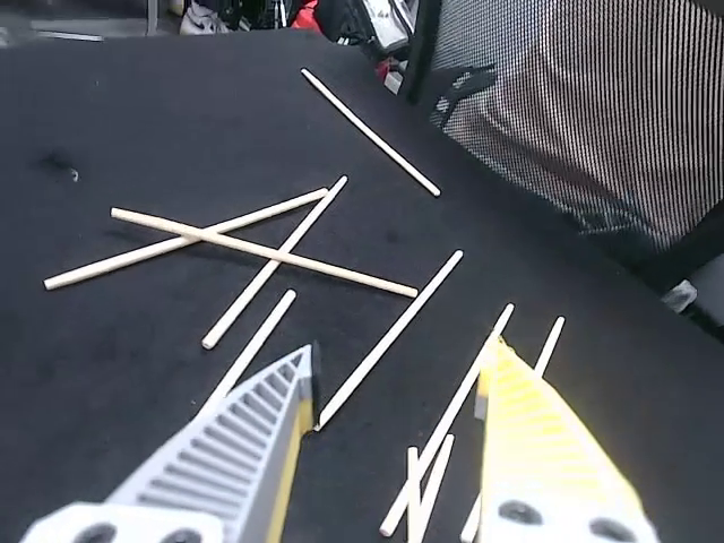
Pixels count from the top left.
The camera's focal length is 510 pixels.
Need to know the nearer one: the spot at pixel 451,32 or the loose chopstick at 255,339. loose chopstick at 255,339
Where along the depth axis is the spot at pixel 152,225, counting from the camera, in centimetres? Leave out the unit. 30.7
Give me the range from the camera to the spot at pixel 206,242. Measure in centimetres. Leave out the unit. 31.5
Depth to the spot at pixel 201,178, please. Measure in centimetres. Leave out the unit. 35.1
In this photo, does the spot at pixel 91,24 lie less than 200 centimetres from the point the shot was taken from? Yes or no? Yes.
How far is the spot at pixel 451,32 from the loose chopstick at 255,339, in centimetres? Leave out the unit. 44.4
